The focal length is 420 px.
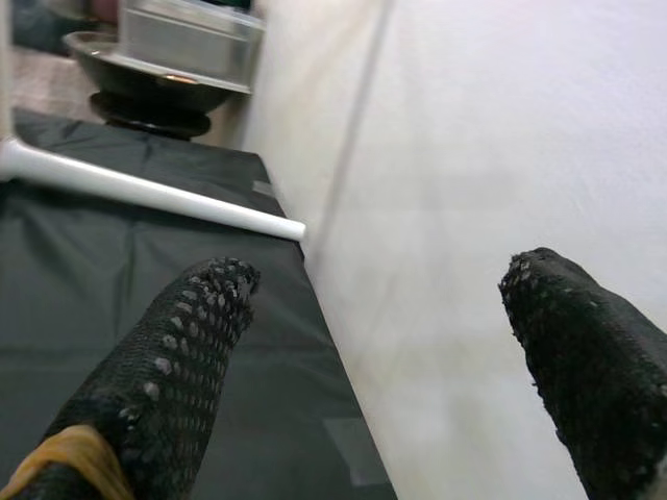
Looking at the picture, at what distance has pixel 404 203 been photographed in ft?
1.494

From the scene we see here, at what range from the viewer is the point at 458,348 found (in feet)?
1.189

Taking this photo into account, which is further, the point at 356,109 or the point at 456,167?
the point at 356,109

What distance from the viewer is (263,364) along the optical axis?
39.5 centimetres

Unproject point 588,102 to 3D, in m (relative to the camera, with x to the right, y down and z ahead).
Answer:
(0.167, -0.094, 0.280)

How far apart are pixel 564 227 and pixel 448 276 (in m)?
0.116

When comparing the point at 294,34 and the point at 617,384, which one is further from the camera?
the point at 294,34

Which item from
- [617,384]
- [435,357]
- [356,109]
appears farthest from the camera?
[356,109]

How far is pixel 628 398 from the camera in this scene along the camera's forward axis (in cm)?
6.0

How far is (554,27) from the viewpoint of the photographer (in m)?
0.306

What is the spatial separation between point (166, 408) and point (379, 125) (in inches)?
19.16

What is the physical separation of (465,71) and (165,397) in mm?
396

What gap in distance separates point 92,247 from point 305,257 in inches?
11.68

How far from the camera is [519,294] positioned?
0.090m

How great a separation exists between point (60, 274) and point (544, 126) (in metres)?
0.452

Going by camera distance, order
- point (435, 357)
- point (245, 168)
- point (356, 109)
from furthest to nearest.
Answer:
1. point (245, 168)
2. point (356, 109)
3. point (435, 357)

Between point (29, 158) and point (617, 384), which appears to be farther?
point (29, 158)

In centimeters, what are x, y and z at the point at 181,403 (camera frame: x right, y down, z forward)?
(-2.4, 2.5, 6.6)

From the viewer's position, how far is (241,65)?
958mm

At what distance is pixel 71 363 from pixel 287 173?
1.664ft

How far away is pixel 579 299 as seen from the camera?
7.6 cm

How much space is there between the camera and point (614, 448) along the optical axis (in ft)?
0.207

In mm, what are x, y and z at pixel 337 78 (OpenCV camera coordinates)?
(3, -244, 623)
